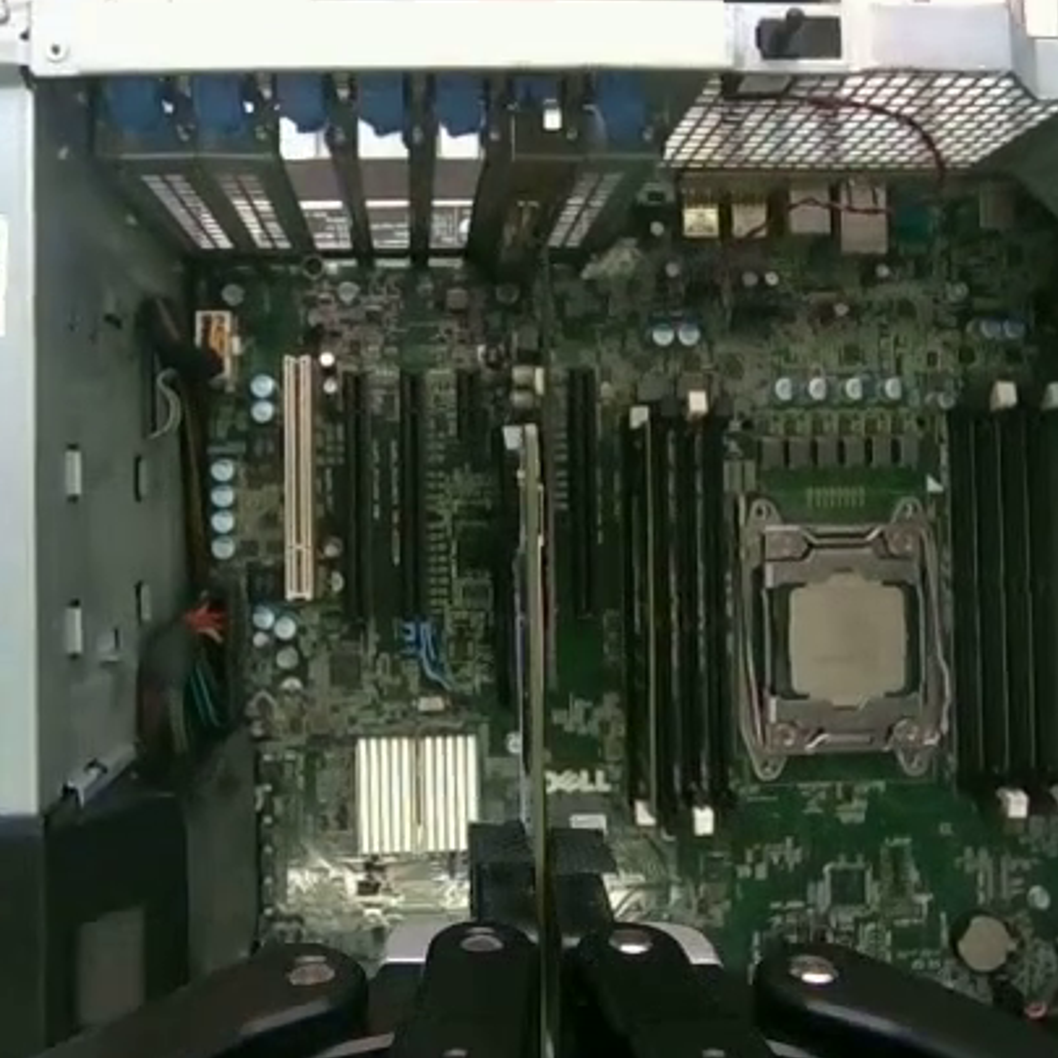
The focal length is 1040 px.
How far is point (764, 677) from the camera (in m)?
0.38
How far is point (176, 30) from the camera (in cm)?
22.7
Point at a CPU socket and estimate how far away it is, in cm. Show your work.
Pixel: (842, 620)
Edges: (843, 526), (843, 753)
Size in pixels = 753 − 526 = 227 px
Actual size ≈ 8.3 cm
Distance = focal length × actual size / size in pixels = 1040 × 8.3 / 227 = 38.0 cm
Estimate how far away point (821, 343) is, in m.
0.39
